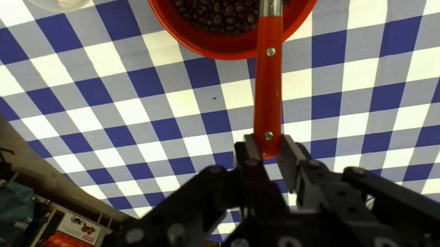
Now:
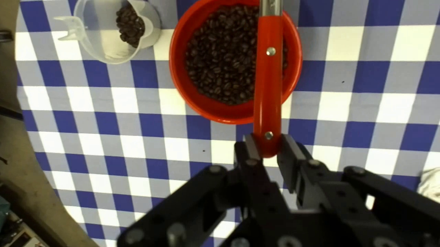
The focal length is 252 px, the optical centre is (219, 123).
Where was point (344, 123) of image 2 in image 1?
[380, 26]
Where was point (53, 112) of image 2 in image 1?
[27, 93]
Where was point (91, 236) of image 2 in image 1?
[117, 208]
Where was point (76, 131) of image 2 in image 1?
[62, 109]
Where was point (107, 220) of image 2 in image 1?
[129, 190]
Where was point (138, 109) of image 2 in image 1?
[124, 67]
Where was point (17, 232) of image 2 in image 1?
[50, 212]
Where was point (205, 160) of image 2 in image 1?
[219, 109]
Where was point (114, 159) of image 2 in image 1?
[116, 130]
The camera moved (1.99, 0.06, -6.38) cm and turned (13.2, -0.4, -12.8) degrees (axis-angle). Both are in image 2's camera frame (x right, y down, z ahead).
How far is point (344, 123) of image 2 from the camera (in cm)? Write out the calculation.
Same point in image 1: (380, 26)
Lens distortion: small
With the camera's turn undone = (380, 26) rotated by (-13.2, 0.4, 12.8) degrees = (386, 123)
Parallax in x = 386 - 344 = 42 px
Pixels from centre = 386 - 219 = 167 px
Depth = (focal length * move right - pixels from centre * move ahead) / parallax = (252 * 1.99 - 167 * (-6.38)) / 42 = (501.48 - (-1065.46)) / 42 = 1566.94 / 42 = 37.3 cm
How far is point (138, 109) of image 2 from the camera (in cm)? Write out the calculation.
Same point in image 1: (124, 67)
Lens distortion: small
With the camera's turn undone = (124, 67) rotated by (-13.2, 0.4, 12.8) degrees = (137, 107)
Parallax in y = 107 - 109 = -2 px, too small to triangulate
Depth by eye ≈ 41.7 cm
